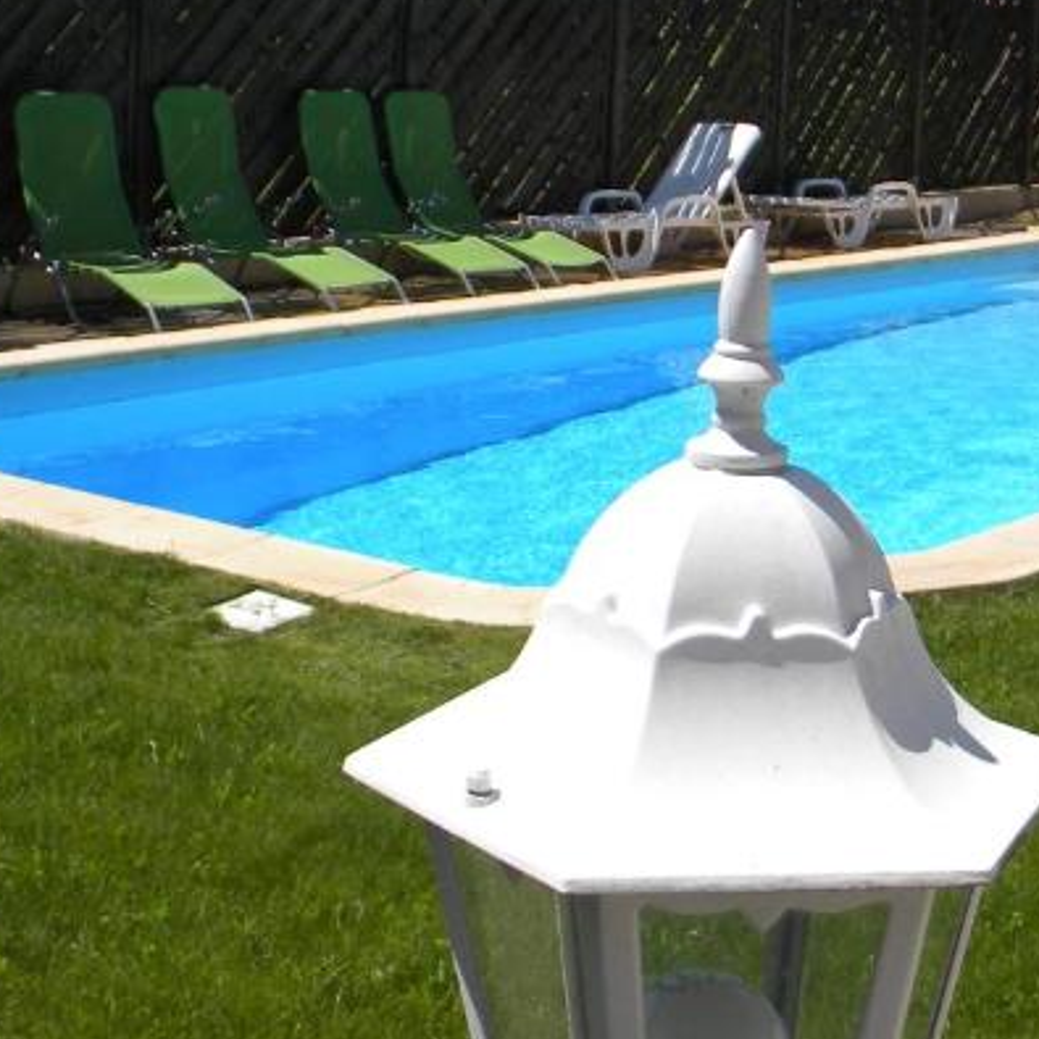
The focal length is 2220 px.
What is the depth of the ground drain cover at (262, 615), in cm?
519.5
